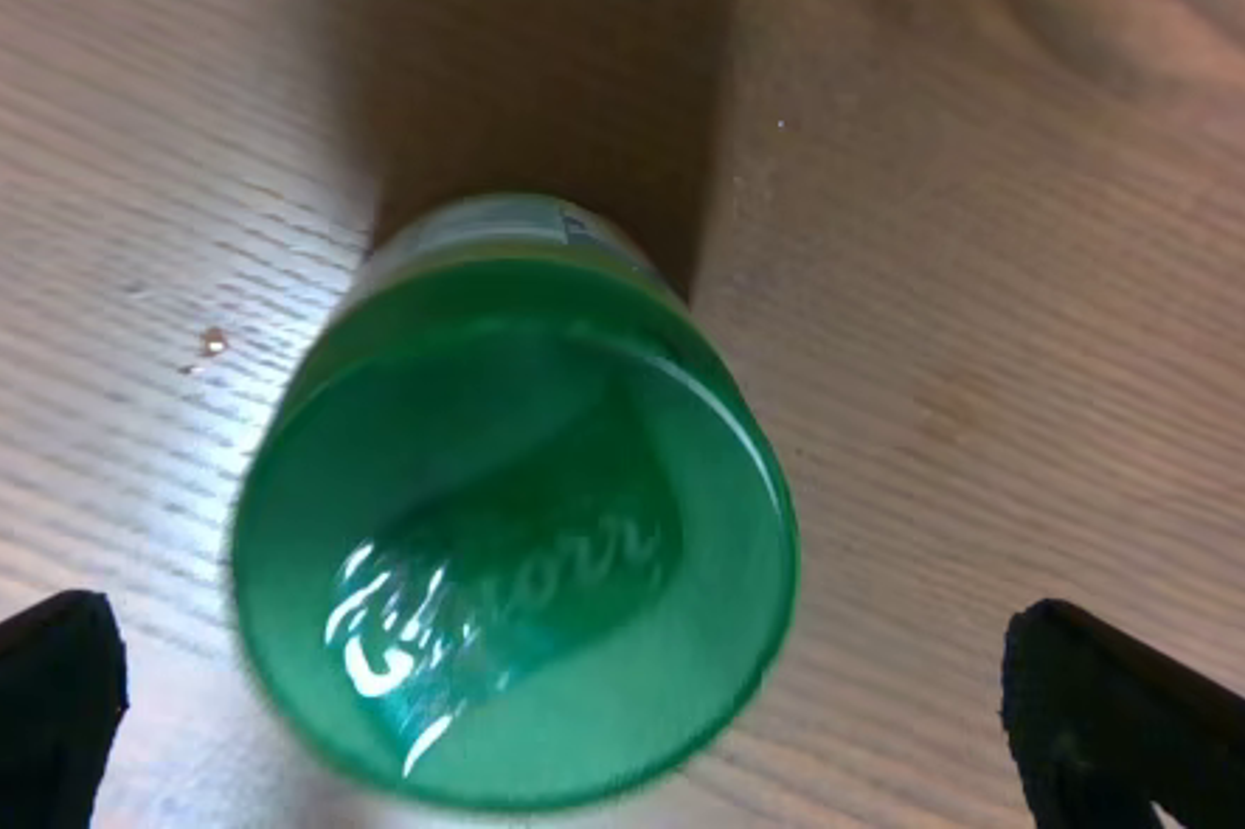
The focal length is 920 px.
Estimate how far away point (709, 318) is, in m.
0.186
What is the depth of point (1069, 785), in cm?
8.2
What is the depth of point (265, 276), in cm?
17.6
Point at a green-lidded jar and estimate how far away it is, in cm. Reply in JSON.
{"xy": [512, 543], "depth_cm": 10.4}
